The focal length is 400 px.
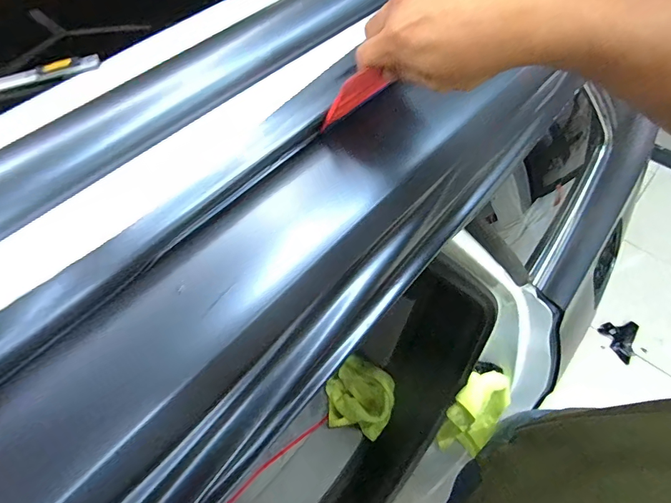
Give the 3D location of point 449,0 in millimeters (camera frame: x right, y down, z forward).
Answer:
(71, -156, 240)

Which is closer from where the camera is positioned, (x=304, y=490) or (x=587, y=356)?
(x=304, y=490)

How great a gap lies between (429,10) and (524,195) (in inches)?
20.49

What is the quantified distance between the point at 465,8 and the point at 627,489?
0.31 metres

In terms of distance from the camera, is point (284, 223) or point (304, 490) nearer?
point (284, 223)

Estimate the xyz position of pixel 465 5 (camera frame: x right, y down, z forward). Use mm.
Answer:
(81, -152, 237)

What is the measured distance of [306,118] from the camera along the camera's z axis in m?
0.33

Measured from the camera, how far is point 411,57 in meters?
0.26

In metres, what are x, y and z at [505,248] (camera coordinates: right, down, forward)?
(0.290, -0.005, 0.642)

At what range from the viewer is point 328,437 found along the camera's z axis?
3.551ft

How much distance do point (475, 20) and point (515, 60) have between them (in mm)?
35

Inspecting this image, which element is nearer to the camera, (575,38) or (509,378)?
(575,38)

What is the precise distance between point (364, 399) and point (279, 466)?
0.27m

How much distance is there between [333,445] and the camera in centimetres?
107.9

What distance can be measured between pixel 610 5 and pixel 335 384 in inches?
42.29

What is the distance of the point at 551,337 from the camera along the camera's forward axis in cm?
75.2

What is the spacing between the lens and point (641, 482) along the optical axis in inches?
8.27

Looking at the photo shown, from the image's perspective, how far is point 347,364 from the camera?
1.07 metres

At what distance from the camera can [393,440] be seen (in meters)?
1.04

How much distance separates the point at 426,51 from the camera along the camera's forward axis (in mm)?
256

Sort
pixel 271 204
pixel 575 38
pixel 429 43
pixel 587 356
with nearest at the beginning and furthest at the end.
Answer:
pixel 575 38 < pixel 429 43 < pixel 271 204 < pixel 587 356

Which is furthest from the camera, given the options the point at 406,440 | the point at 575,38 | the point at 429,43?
the point at 406,440

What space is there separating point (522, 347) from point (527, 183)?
0.34 meters
